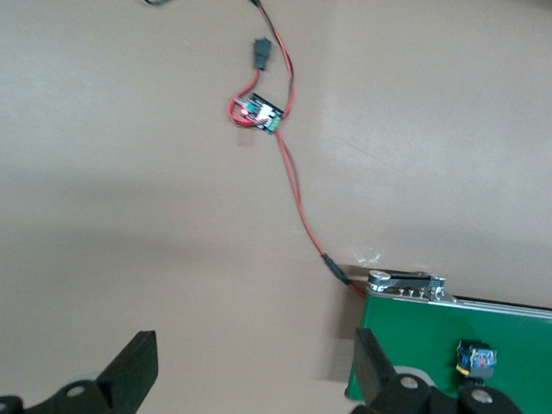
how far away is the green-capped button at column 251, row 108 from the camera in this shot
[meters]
0.441 m
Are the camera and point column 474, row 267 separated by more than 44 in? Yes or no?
No
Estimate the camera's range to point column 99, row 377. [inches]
4.5 in
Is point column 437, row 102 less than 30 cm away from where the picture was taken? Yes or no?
No
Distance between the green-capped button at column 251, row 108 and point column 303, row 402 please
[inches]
17.8 in
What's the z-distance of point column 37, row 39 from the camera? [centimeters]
41.3 cm
